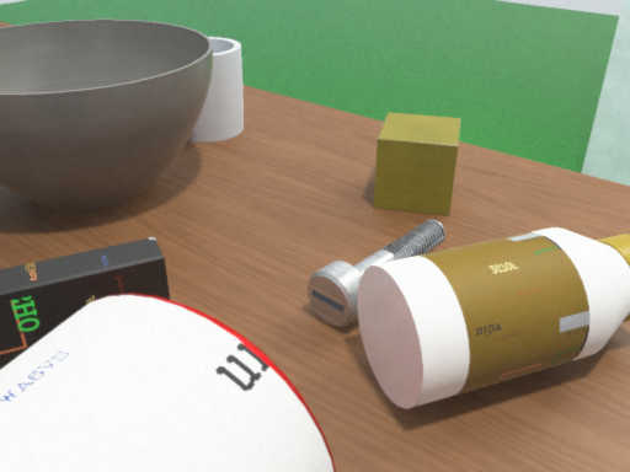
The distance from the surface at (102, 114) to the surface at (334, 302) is 121 mm.
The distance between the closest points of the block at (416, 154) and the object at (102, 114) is 86 mm.
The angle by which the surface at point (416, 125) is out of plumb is 90 deg.
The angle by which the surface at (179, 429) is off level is 29 deg.
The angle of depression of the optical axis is 30 deg.
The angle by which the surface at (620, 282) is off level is 56 deg.
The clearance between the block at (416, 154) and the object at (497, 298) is 75 mm.
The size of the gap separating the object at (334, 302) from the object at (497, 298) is 7 mm.
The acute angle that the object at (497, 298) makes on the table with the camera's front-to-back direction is 69 deg.
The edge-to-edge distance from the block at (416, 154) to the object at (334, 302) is 34 mm.
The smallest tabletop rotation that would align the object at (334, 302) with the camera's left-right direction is 47 deg.
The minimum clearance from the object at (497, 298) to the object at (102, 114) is 124 mm.
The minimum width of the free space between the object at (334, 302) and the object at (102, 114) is 101 mm.
